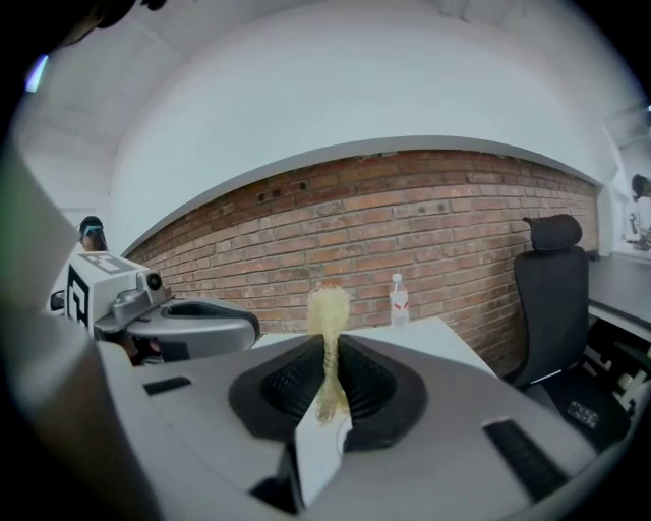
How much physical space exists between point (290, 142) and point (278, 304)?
64.4 centimetres

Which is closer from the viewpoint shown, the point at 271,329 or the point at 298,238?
the point at 298,238

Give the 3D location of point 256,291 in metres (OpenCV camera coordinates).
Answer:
(-0.347, 0.148, 0.671)

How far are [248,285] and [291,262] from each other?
0.841 feet

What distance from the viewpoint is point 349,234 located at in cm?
58.5

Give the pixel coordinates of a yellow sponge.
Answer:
(329, 302)

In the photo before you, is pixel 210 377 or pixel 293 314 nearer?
pixel 210 377

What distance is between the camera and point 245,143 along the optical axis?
449 millimetres

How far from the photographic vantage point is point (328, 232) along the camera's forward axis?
596 millimetres

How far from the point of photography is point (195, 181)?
50.0 centimetres

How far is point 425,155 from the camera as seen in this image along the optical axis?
49.8cm

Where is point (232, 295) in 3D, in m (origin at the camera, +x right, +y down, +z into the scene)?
(-0.504, 0.183, 0.698)

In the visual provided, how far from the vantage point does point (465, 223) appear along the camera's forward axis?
20.12 inches

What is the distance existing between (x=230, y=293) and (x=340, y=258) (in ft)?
1.93

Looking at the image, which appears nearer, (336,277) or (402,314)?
(402,314)

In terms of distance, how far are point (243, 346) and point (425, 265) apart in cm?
63.8

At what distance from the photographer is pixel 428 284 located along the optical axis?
1.843 ft

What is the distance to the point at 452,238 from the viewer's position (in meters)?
0.53
